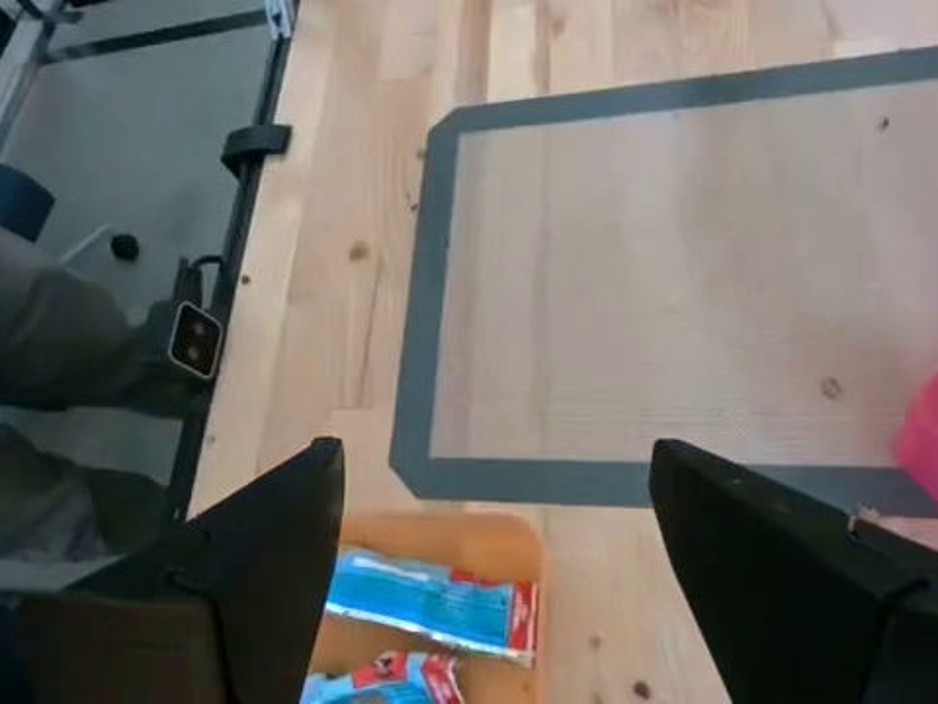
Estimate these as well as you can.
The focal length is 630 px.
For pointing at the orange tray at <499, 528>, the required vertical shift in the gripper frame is down.
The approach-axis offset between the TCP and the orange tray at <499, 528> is 19.9 cm.
